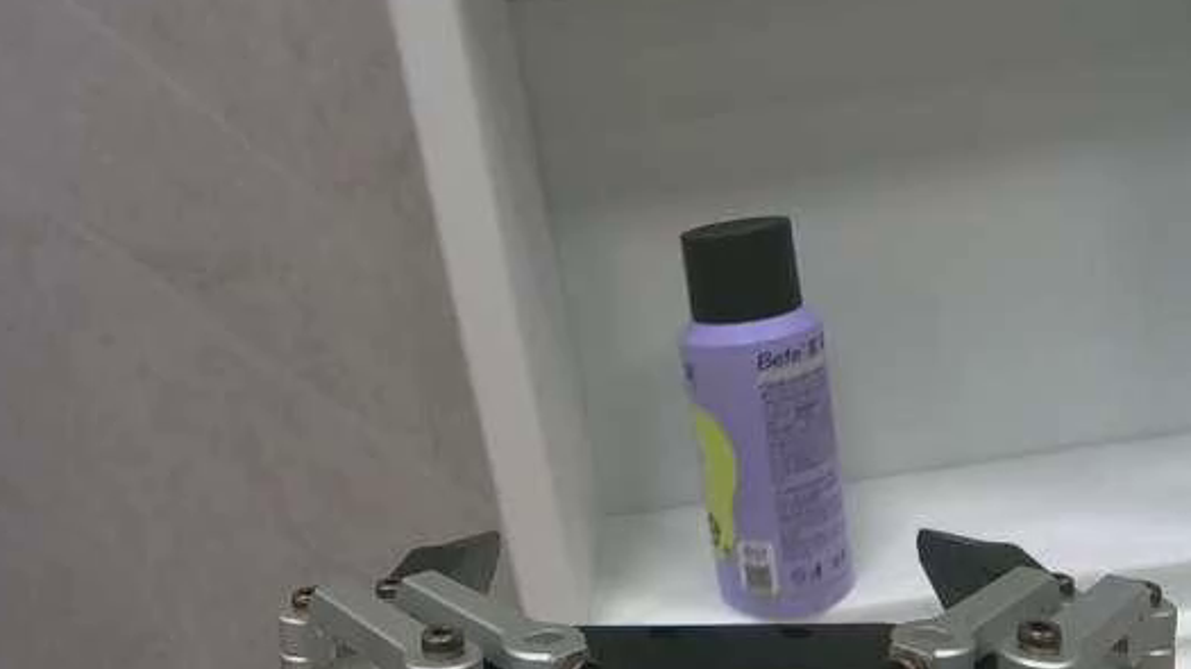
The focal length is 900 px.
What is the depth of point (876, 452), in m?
0.366
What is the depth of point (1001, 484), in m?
0.346
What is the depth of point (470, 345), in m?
0.256
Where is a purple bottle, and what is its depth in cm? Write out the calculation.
Pixel: (763, 434)
Endpoints: (697, 428), (832, 410)
Apparent size = sqrt((832 - 697)**2 + (428 - 410)**2) = 136 px
True size ~ 4.1 cm
Distance = focal length * true size / apparent size = 900 * 4.1 / 136 = 27.1 cm
